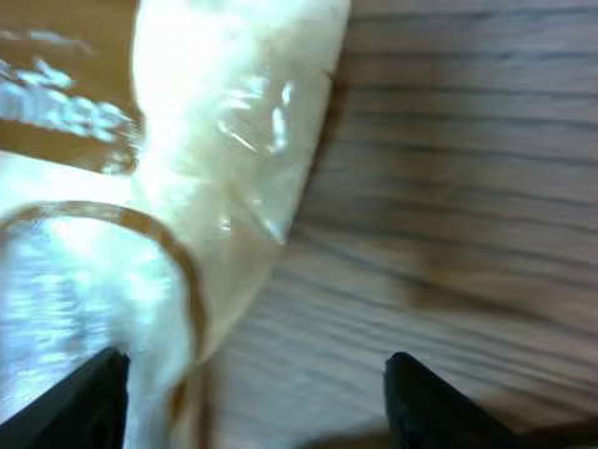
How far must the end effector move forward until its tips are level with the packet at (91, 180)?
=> 50 mm
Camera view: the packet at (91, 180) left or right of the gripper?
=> left
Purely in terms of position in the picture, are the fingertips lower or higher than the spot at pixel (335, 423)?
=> higher
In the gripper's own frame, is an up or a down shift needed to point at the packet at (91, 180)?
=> up
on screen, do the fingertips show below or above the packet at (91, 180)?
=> below
